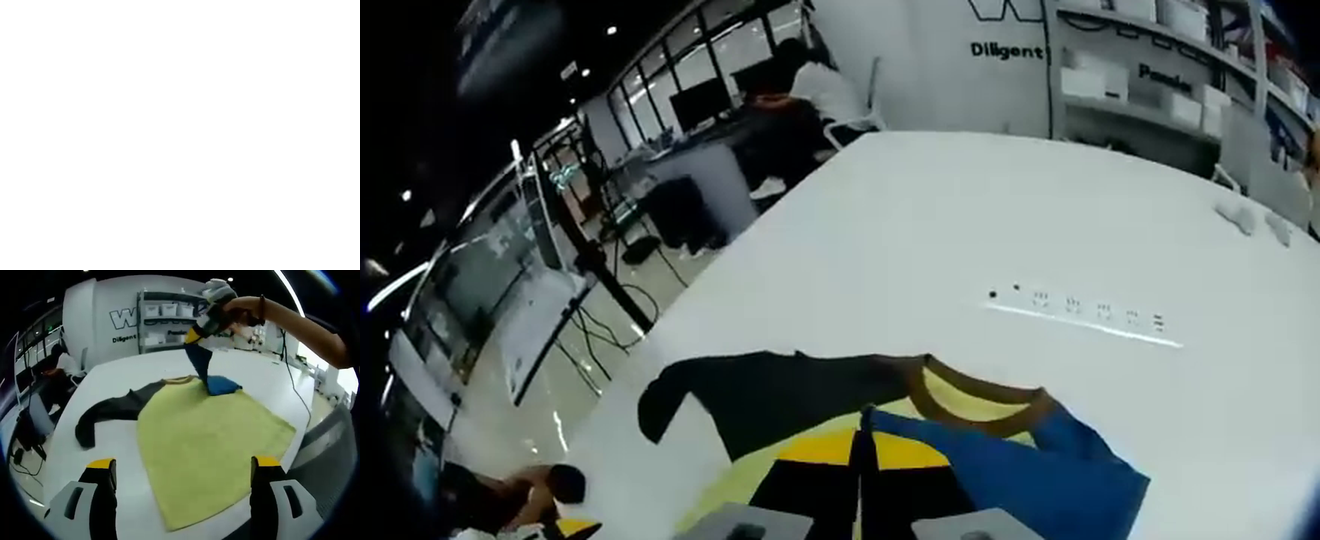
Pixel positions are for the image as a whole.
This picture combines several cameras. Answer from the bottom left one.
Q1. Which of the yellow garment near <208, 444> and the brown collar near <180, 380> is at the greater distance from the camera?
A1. My answer is the brown collar.

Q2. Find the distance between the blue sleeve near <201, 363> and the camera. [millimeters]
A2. The camera is 297 millimeters from the blue sleeve near <201, 363>.

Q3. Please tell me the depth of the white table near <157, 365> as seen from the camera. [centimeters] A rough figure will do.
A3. Roughly 64 centimeters.

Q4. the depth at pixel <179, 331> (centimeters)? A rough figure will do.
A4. Depth: 255 centimeters.

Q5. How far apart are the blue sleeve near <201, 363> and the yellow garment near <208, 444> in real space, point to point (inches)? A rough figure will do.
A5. About 8 inches.

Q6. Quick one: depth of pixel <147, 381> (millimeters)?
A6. Approximately 456 millimeters.

